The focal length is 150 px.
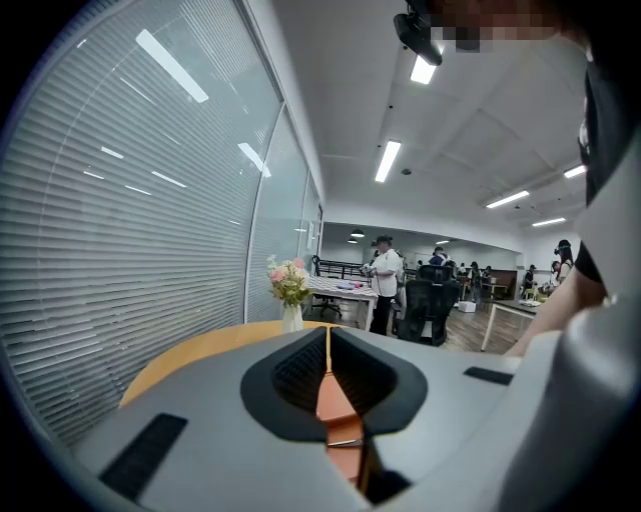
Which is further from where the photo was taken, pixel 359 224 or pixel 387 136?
pixel 359 224

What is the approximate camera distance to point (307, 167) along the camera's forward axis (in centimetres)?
194.3

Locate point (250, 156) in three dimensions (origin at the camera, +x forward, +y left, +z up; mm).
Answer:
(753, 420, 590)

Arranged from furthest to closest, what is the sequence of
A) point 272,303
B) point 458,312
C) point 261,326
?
point 458,312, point 272,303, point 261,326

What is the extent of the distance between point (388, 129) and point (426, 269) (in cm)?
279.6

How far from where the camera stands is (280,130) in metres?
1.01

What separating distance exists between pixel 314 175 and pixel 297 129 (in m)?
1.12

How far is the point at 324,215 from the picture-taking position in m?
4.01

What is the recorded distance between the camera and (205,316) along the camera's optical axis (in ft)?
1.88

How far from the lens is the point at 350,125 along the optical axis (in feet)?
7.27

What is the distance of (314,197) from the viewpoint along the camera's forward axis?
104.63 inches

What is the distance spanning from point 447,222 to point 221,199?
16.505ft

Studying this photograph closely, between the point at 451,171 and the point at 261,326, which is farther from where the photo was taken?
the point at 451,171

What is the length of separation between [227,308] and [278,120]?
4.532 feet

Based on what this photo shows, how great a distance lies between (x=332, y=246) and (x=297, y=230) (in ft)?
10.72

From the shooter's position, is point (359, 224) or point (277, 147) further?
point (359, 224)

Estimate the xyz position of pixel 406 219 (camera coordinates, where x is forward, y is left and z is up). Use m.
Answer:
(3.714, -2.271, 0.980)

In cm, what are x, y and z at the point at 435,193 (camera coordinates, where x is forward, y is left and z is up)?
(352.8, -321.6, 177.4)

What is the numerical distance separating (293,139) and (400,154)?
9.371 ft

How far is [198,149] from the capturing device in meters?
0.42

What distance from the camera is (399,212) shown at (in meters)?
3.73

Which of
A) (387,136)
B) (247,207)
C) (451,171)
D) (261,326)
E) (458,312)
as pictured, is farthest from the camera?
(458,312)

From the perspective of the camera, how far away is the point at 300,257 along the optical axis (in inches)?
86.27
